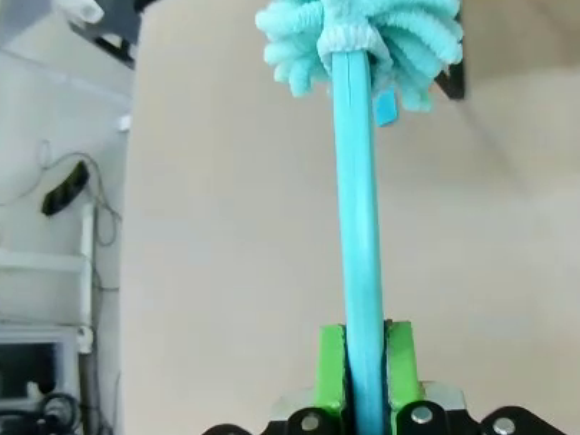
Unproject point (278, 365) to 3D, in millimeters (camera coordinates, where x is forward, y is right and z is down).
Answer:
(466, -12, 136)

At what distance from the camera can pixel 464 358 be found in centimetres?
37.6

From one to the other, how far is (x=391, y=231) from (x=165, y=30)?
38.9cm

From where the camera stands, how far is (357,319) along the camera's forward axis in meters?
0.128

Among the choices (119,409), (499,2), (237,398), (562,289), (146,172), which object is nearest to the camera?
(562,289)

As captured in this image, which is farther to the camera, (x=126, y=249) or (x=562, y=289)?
(x=126, y=249)

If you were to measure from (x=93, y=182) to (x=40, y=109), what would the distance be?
73.2 cm

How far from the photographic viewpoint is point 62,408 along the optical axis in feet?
5.688

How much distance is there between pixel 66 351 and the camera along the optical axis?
1832mm

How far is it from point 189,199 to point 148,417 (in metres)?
0.254

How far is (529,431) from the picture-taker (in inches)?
3.65

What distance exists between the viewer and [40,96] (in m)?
2.482

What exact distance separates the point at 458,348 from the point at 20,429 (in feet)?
6.085

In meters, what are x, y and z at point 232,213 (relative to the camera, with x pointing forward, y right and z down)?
(0.513, -0.057, -0.003)

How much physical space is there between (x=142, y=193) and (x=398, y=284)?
12.78 inches

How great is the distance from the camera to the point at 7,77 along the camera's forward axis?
9.073ft

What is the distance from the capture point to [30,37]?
267.8cm

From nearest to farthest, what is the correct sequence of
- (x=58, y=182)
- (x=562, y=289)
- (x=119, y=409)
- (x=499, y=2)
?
(x=562, y=289), (x=499, y=2), (x=119, y=409), (x=58, y=182)

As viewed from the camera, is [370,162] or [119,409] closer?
[370,162]

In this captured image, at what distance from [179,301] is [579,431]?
1.315ft

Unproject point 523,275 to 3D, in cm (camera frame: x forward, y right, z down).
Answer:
(35.9, 17.3, 4.4)

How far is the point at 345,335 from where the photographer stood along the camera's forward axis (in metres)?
0.132

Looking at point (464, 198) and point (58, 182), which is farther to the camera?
point (58, 182)
